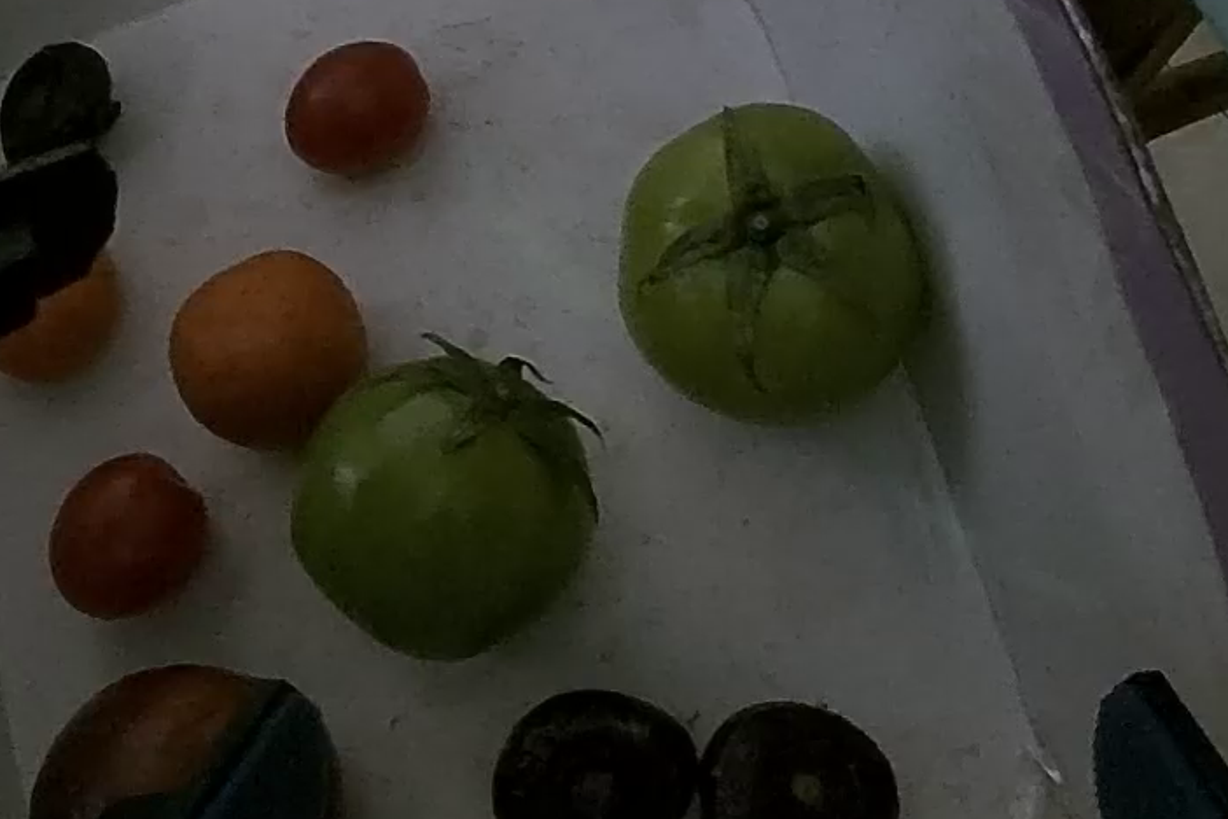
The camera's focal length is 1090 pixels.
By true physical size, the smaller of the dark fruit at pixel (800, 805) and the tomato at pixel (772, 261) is the dark fruit.
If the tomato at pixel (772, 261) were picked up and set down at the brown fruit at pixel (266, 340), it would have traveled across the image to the left.
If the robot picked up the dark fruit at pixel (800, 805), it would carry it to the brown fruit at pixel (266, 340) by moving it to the left in the frame.
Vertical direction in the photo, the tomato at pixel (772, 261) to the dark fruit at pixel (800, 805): down.
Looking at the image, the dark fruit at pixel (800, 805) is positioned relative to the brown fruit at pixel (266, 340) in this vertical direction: down.
